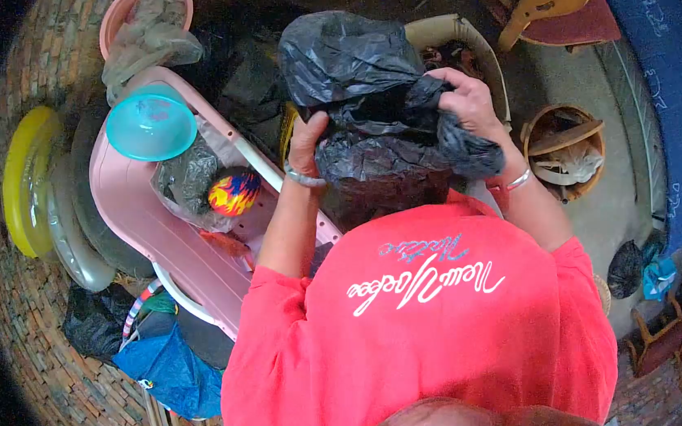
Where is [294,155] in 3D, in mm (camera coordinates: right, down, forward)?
(-63, -77, 331)

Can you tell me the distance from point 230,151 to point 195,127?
0.574 feet

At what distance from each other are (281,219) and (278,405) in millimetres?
248

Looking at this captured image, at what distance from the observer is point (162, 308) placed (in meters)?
0.92

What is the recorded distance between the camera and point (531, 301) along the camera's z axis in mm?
165

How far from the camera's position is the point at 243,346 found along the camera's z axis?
227 mm

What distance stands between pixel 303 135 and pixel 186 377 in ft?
4.39

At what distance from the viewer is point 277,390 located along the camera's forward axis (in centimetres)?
17.2

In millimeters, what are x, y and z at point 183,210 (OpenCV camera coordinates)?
(-609, -9, 839)

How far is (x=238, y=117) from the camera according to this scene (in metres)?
0.85

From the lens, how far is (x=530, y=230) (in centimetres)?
24.1

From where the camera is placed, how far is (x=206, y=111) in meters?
0.61

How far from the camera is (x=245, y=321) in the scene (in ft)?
0.86

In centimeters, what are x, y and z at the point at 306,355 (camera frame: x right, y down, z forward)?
(-3.3, 12.4, 19.5)

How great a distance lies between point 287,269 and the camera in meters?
0.36
